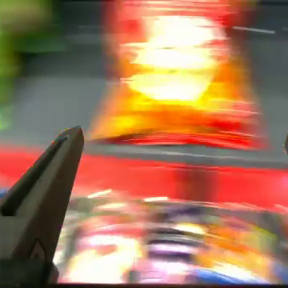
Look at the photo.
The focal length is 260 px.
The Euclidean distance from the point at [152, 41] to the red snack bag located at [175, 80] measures 41 mm.
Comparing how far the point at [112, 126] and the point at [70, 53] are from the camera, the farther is the point at [70, 53].
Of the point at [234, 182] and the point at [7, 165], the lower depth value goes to the point at [234, 182].
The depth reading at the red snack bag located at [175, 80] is 223 mm.
